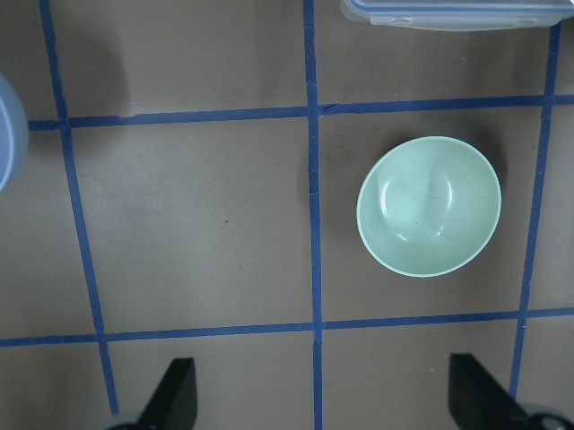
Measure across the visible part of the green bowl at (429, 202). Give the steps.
True size ~ 13.4 cm
Edges: (396, 272), (461, 141)
Size in pixels = sqrt((461 - 396)**2 + (272 - 141)**2) = 146 px
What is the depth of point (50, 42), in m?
0.39
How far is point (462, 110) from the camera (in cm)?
41.7
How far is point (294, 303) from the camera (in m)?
0.47
